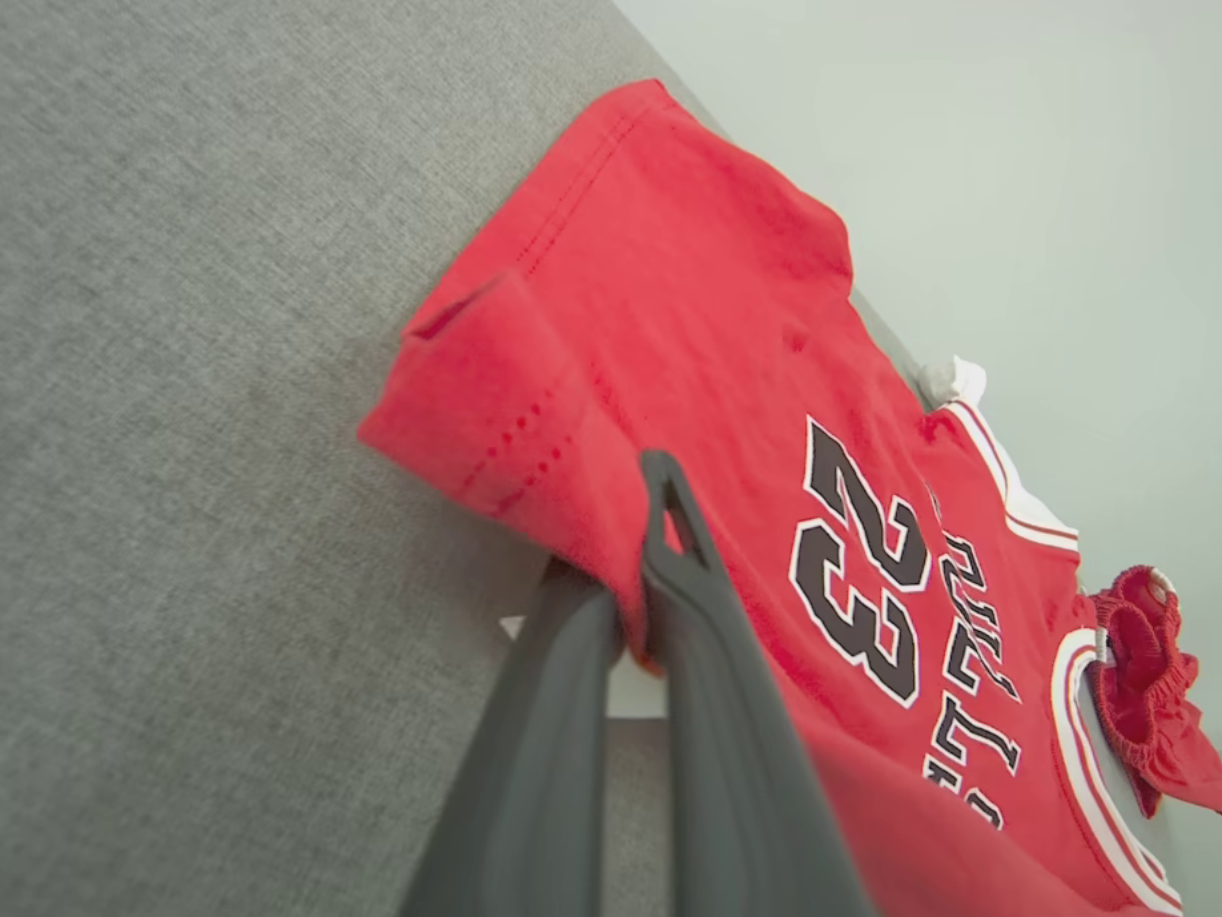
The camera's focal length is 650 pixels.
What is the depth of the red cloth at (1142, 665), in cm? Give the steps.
Actual size ~ 14.0 cm
Edge pixels: (1113, 582), (1190, 802)
Apparent size = sqrt((1190 - 1113)**2 + (802 - 582)**2) = 233 px
Distance from the camera = focal length * actual size / apparent size = 650 * 14.0 / 233 = 39.1 cm
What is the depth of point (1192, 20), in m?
0.439
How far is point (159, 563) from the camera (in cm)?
10.0
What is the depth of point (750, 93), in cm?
53.1
